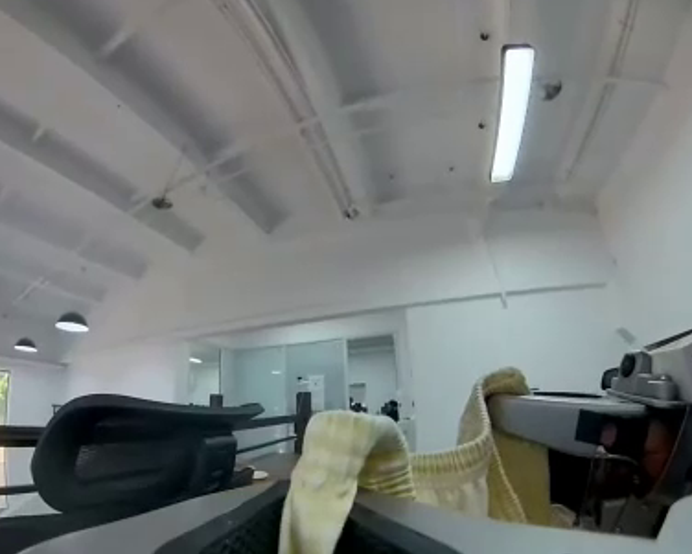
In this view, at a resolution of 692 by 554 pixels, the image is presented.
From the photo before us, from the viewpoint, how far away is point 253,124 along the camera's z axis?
261.9 centimetres

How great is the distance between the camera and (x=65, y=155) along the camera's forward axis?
226.1 centimetres

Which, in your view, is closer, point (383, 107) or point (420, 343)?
point (383, 107)

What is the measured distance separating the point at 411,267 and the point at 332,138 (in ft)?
5.368

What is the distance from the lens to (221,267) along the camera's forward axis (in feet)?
13.412

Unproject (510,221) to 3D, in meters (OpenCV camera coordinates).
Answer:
(1.976, -0.717, 3.284)

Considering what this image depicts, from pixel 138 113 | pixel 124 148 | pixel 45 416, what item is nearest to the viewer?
pixel 138 113

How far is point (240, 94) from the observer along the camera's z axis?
7.580ft

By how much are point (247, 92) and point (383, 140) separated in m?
1.359

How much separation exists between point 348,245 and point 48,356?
23.383 ft

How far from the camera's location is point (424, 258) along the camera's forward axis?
10.952 feet

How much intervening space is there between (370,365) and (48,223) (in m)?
6.106

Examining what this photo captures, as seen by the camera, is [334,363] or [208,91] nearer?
[208,91]

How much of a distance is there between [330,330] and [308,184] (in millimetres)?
2786

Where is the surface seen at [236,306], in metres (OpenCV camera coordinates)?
(-1.563, 0.388, 3.785)

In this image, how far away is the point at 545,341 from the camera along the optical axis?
8.994 feet

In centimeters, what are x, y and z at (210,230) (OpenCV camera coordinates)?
(-208.4, -79.6, 411.9)

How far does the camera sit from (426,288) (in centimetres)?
320.7

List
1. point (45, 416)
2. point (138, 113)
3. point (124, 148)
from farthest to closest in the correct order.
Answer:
point (45, 416), point (124, 148), point (138, 113)

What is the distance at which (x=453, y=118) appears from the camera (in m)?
2.591

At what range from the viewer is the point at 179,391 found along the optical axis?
388.7cm

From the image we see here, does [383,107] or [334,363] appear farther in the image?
[334,363]

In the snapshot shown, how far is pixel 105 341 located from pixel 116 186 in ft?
11.464
